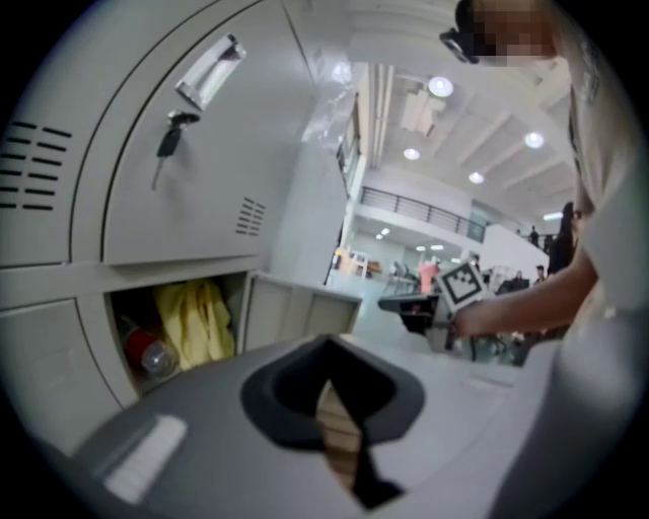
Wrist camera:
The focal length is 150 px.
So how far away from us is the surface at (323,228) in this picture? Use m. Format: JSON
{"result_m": 0.527}

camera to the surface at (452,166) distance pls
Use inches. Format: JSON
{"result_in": 164.6}

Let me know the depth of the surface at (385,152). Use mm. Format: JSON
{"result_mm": 5024}

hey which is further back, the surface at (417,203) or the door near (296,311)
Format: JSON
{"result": "surface at (417,203)"}

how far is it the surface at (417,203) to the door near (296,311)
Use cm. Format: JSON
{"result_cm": 685.4}

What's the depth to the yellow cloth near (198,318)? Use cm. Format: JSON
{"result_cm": 26.6}

